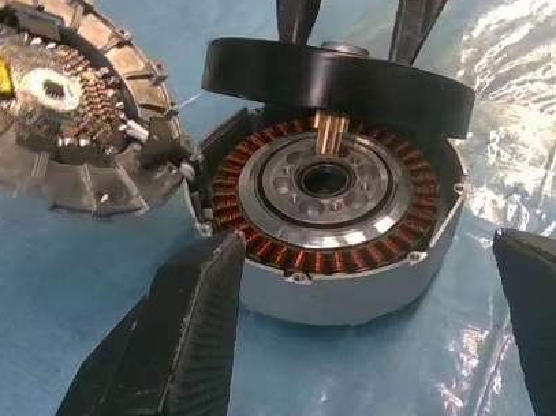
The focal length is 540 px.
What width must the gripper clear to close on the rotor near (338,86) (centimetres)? 1.5 cm
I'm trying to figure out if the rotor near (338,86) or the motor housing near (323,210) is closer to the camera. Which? the rotor
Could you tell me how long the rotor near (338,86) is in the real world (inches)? 3.2 in
